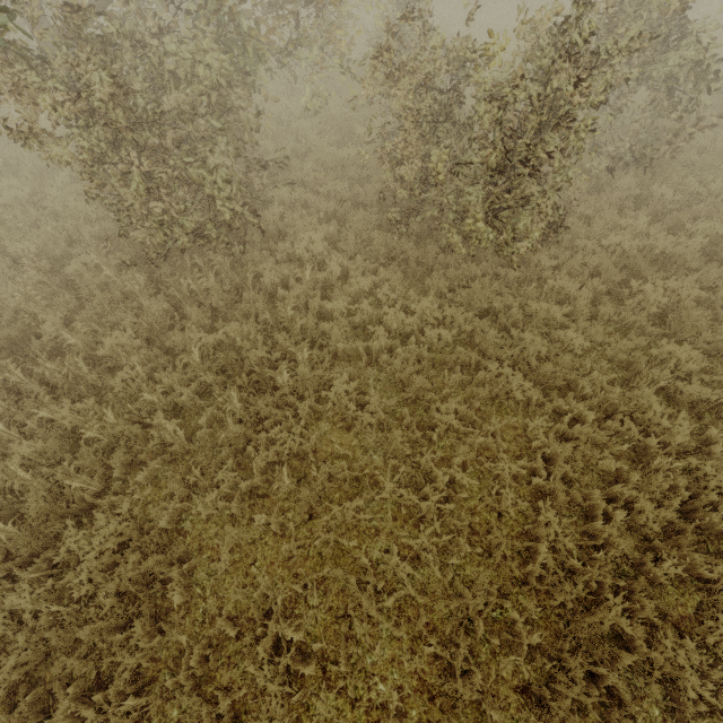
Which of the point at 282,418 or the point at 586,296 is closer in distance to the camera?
the point at 282,418

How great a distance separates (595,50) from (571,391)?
4578 mm

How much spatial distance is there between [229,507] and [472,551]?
323 cm

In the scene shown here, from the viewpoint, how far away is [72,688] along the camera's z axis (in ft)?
12.3

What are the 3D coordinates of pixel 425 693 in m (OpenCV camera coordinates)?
(0.68, 3.53, 3.85)

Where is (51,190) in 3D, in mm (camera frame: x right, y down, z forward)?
(-6936, -3828, 8086)

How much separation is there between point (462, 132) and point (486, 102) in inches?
98.1

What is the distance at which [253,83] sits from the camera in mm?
7305

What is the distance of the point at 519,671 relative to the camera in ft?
12.9

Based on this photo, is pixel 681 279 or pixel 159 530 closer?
pixel 159 530

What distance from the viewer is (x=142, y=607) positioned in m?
3.98

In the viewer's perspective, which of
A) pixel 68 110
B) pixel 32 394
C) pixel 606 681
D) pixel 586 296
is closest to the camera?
pixel 606 681

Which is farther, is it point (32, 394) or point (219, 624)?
point (32, 394)

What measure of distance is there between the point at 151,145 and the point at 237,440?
4.73 m

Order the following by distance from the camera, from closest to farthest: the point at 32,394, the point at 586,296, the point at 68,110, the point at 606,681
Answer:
1. the point at 606,681
2. the point at 68,110
3. the point at 32,394
4. the point at 586,296

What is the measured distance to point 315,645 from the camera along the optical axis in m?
3.87

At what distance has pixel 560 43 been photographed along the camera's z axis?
4.59 metres

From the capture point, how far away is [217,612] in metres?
4.23

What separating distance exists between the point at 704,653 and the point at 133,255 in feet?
32.7

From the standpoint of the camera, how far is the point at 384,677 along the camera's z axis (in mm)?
3922

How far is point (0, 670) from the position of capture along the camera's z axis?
353 centimetres

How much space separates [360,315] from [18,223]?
7837 millimetres

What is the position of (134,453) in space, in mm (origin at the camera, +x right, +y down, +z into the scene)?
(-3316, 1348, 5293)
